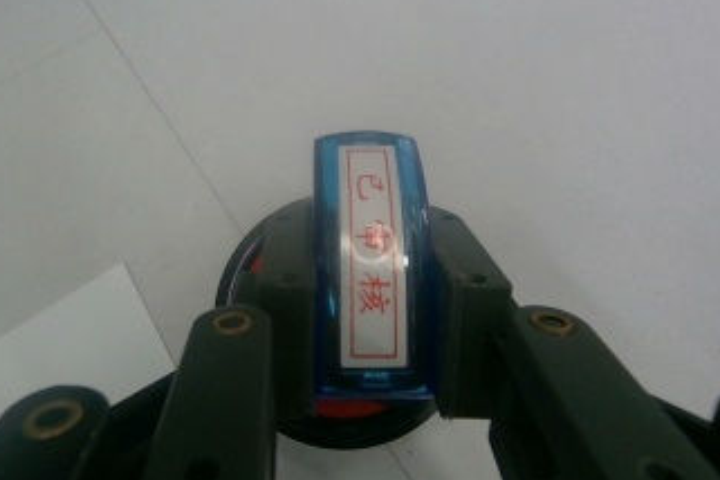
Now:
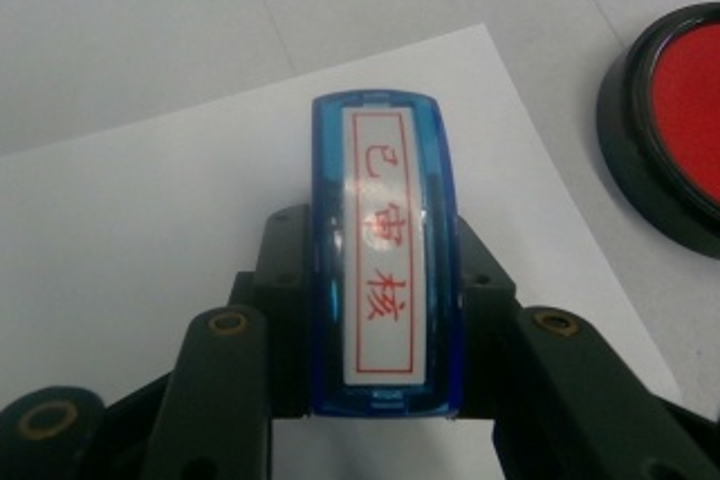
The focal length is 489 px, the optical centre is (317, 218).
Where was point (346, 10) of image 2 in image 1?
[7, 280]
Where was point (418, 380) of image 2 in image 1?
moved
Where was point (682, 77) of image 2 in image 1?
hidden
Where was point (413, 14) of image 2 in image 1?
[65, 268]
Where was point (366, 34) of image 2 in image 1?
[24, 300]
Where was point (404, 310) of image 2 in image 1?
moved
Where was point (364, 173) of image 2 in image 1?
moved
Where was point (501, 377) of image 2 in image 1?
on the gripper
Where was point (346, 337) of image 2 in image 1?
moved
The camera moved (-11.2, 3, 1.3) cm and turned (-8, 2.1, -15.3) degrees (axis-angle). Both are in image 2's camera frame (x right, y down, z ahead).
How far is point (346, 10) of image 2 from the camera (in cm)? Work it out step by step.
In image 1: (7, 280)
Lens distortion: small
Without the rotation = (7, 280) rotated by (8, -2.1, 15.3) degrees = (-16, 124)
Parallax in x = -16 − 346 = -362 px
Pixels from centre = -16 − 317 = -333 px
Depth = (focal length × move right − pixels from centre × move ahead) / parallax = (489 × (-11.2) − (-333) × 1.3) / (-362) = (-5476.8 − (-432.9)) / (-362) = -5043.9 / (-362) = 13.9 cm
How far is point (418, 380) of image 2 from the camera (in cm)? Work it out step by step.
In image 1: it moved, so can't triangulate
Depth by eye ≈ 6.6 cm
